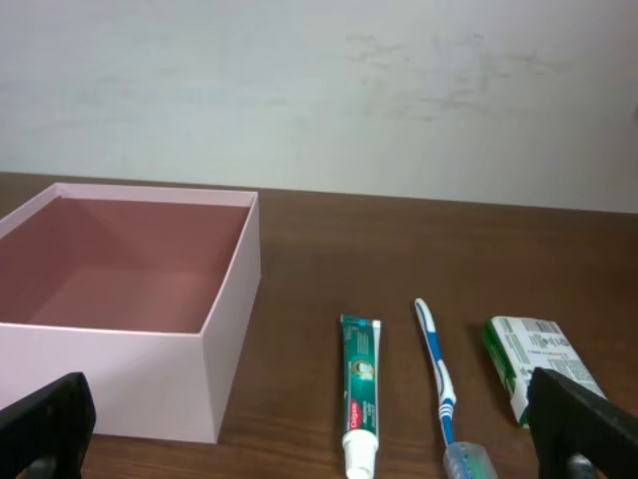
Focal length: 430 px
Need the farther of the spot at pixel (47, 382) and the spot at pixel (7, 51) from the camera. -> spot at pixel (7, 51)
Roughly how far is the spot at pixel (47, 382) from the spot at pixel (445, 375) in the actual scene (cm)? Round it. -> 26
Find the depth of the spot at pixel (399, 144). Measure in cm. Round it. -> 59
What's the distance from my viewpoint to the spot at pixel (445, 375) (cm)? Round it. -> 32
Q: distance between the spot at pixel (311, 96) and the spot at pixel (371, 156) (cm)? Round it. -> 12
Based on this photo, what's the distance between the spot at pixel (23, 61) and the spot at pixel (399, 144) (cm)? Round it. -> 54
What distance separates the spot at pixel (311, 96) from the camera (cm)? Round it. -> 57
